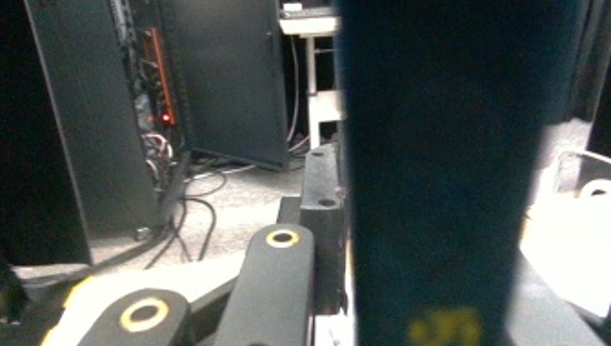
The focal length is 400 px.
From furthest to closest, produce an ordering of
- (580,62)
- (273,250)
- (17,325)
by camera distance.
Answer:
1. (580,62)
2. (17,325)
3. (273,250)

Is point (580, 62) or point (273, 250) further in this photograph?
point (580, 62)

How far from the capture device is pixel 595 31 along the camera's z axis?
6.767 feet

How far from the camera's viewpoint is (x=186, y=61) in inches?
69.92

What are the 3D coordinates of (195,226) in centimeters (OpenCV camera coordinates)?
(-43.9, 21.3, 161.5)

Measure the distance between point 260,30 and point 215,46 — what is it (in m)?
0.27

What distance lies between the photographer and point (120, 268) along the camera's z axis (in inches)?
55.84

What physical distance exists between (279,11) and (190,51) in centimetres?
50.7

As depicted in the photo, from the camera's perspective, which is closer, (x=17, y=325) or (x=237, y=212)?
(x=17, y=325)

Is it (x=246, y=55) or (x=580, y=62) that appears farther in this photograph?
(x=580, y=62)

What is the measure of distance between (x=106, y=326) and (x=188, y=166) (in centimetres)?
192.9

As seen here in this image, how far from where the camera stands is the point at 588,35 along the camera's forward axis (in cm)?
208.2

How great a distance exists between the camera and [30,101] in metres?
1.03

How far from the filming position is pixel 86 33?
1.17 meters

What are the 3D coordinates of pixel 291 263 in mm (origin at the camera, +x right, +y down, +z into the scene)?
(-2, 16, 71)

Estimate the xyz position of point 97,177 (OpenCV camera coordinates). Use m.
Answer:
(-0.713, 0.014, 1.384)

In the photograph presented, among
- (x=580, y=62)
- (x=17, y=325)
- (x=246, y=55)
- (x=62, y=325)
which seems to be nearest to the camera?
(x=62, y=325)

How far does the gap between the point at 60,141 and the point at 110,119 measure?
0.25 m

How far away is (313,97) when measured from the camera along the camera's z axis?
1.77 meters

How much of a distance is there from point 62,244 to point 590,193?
1.33m

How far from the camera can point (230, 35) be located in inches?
62.08

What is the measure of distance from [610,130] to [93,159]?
1741 mm

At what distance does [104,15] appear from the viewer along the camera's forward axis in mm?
1167
